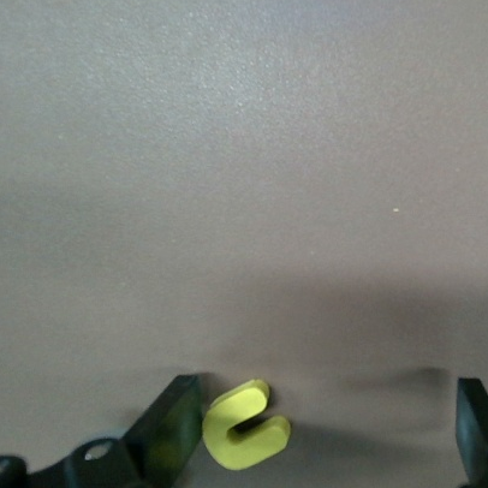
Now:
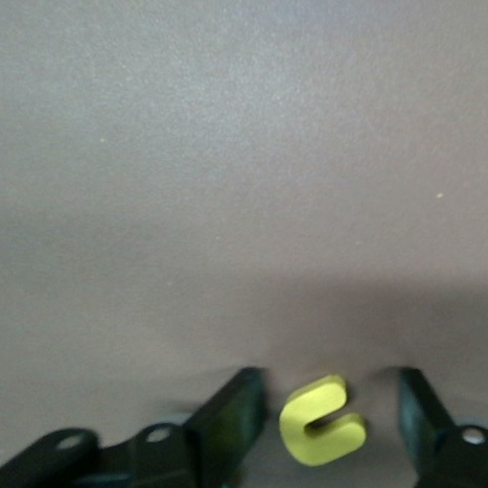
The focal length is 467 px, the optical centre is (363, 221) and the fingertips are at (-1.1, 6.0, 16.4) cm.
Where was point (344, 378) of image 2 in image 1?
[268, 382]
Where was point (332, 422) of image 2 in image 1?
[257, 425]
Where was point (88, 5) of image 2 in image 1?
out of view
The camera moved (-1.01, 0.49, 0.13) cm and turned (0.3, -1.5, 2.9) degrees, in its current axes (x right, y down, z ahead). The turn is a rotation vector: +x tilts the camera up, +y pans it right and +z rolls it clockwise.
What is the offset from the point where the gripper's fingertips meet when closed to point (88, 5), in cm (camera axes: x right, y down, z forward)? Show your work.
In image 1: out of view, so can't triangulate
Depth: about 14.7 cm
Right of the camera: about -8.8 cm
Down from the camera: about -6.9 cm
From the fingertips = (right, down, depth) - fingertips = (-8.8, -6.9, 14.7) - (-1.1, 6.0, 16.4) = (-7.7, -12.9, -1.7) cm
Between the fingers? no
